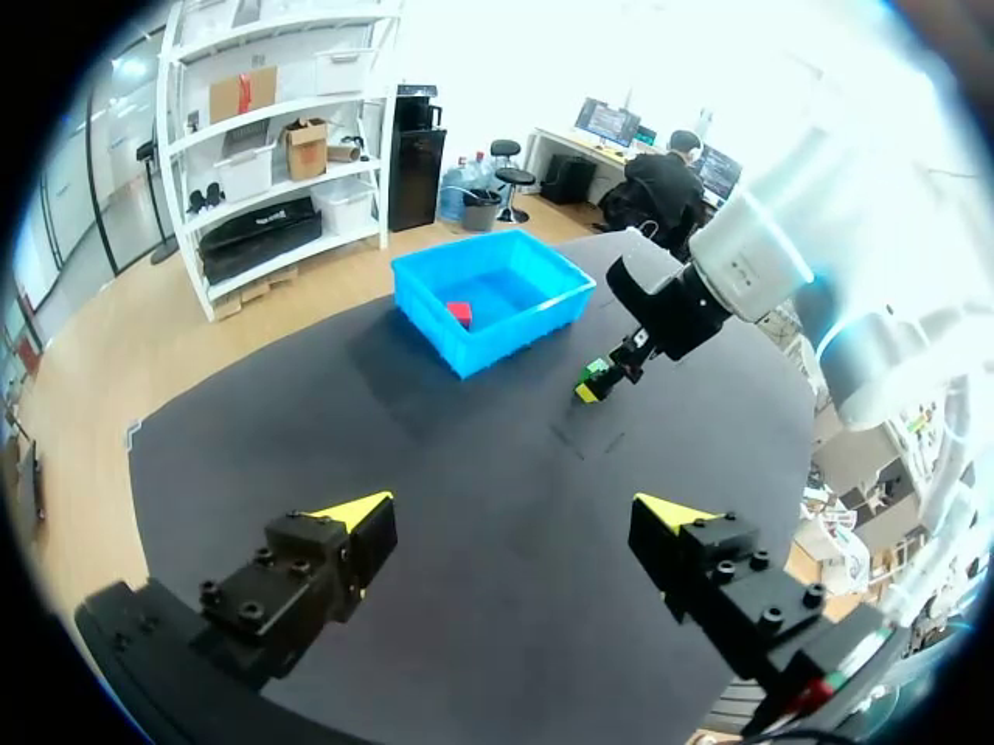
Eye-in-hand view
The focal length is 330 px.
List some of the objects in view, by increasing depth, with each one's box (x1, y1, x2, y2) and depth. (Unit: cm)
- red cube: [446, 301, 472, 329]; 38.7 cm
- blue plastic bin: [391, 230, 596, 379]; 49.4 cm
- cardboard box: [284, 118, 328, 180]; 89.2 cm
- white plastic storage box: [311, 177, 374, 234]; 138.8 cm
- white metal shelf: [207, 220, 381, 301]; 145.0 cm
- black cabinet: [388, 129, 446, 231]; 153.1 cm
- computer monitor: [693, 146, 741, 202]; 180.6 cm
- trash bin: [463, 189, 502, 233]; 190.3 cm
- water bottle: [438, 157, 469, 222]; 196.8 cm
- black stool: [491, 140, 536, 224]; 200.2 cm
- computer monitor: [575, 98, 640, 147]; 209.8 cm
- black case: [540, 155, 596, 205]; 251.4 cm

